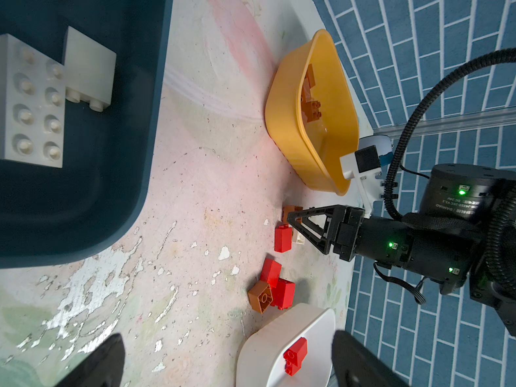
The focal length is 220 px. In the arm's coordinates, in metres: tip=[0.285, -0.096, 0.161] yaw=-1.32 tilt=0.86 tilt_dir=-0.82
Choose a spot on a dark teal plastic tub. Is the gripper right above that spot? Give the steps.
Dark teal plastic tub: at (8, 214)
Going straight down, the gripper lands at: (110, 258)
Offset right in the picture ~ -0.063 m
Offset up in the picture ~ 0.043 m
Picture right, in the arm's axes = (cos(yaw), sin(yaw)) = (cos(-1.32), sin(-1.32)) = (0.248, -0.969)
Picture up, in the arm's axes = (-sin(yaw), cos(yaw)) = (0.969, 0.248)
Move = offset right * picture right + offset up * picture up = -0.063 * (0.248, -0.969) + 0.043 * (0.969, 0.248) = (0.026, 0.072) m
New position = tip + move = (0.285, -0.096) + (0.026, 0.072) = (0.311, -0.024) m
Length of the move = sqrt(0.026**2 + 0.072**2) = 0.077 m
Lined up (within 0.02 m)? 0.077 >= 0.02, so no
